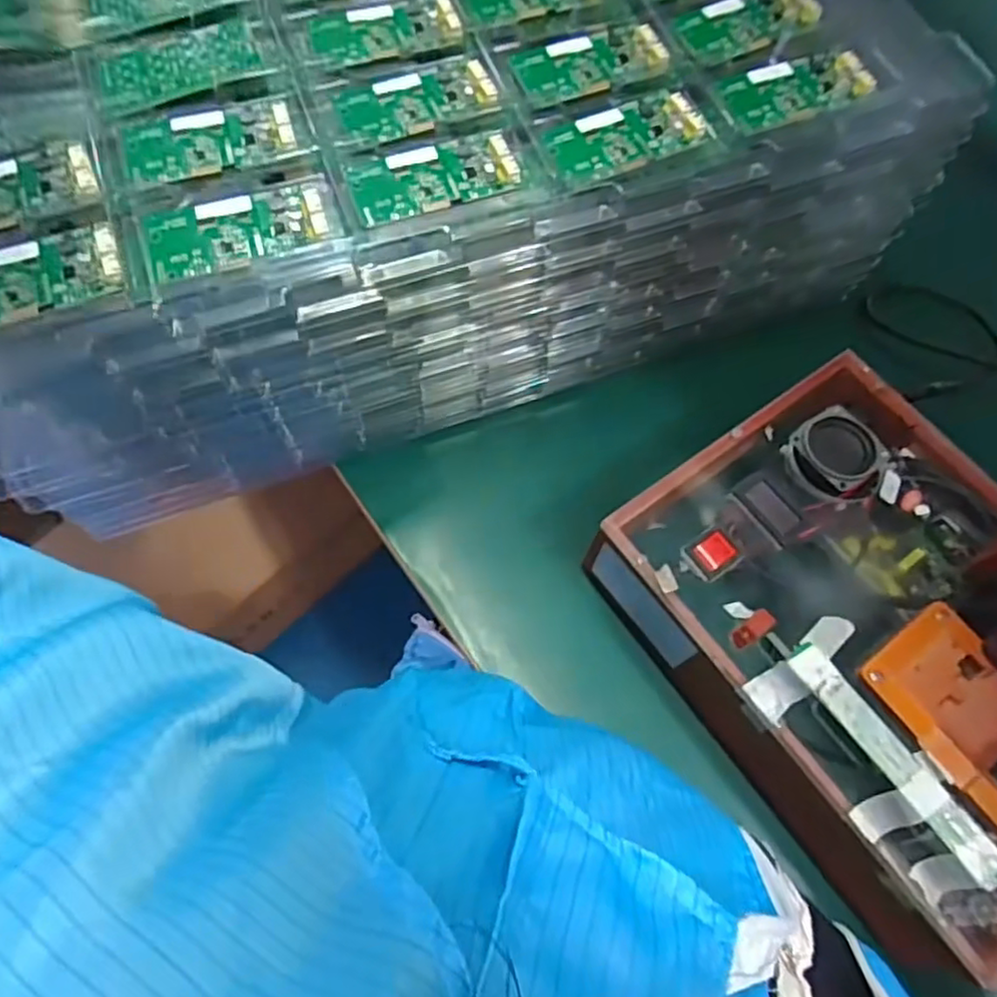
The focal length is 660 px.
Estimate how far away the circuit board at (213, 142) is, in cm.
38.3
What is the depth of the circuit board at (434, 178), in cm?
38.2
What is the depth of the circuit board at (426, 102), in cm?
40.3
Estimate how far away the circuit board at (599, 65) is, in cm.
42.1
